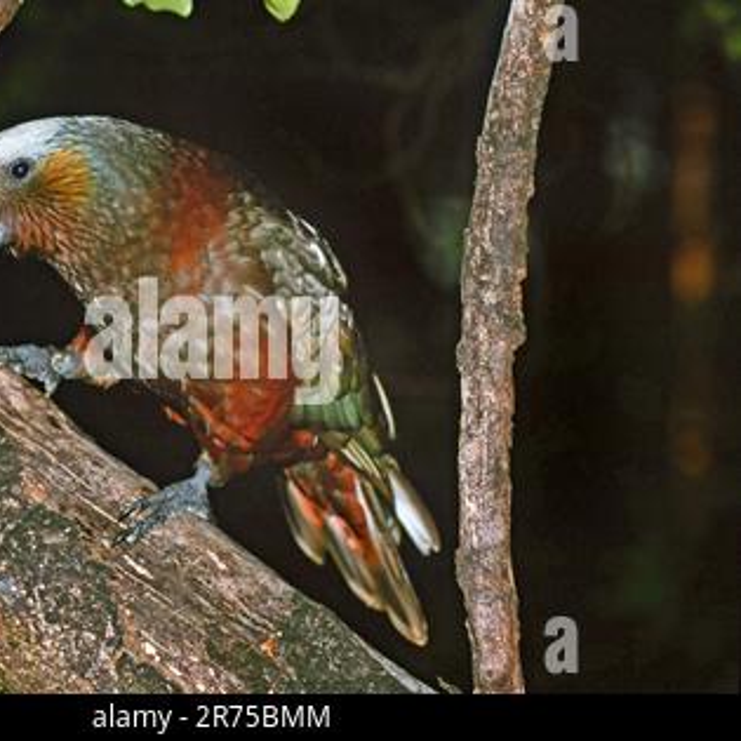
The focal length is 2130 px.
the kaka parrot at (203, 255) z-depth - 1234 mm
